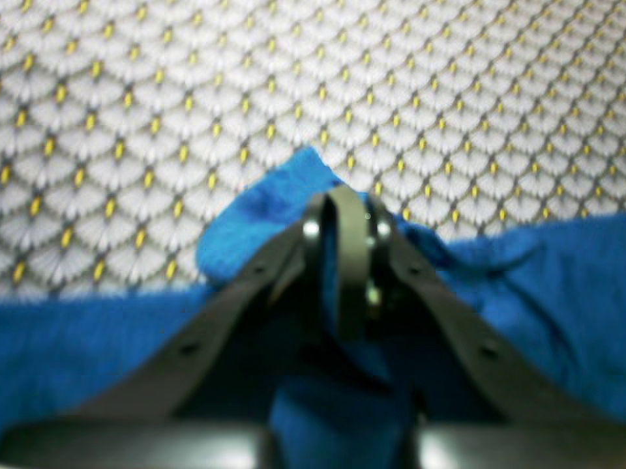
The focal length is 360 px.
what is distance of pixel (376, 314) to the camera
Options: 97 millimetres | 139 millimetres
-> 97 millimetres
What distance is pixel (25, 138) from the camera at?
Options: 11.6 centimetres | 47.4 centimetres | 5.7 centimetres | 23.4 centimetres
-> 23.4 centimetres
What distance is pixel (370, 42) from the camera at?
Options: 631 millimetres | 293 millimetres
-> 293 millimetres
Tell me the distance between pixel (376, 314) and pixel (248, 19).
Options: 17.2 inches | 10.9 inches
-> 10.9 inches
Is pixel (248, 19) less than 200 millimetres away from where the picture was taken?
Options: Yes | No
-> No
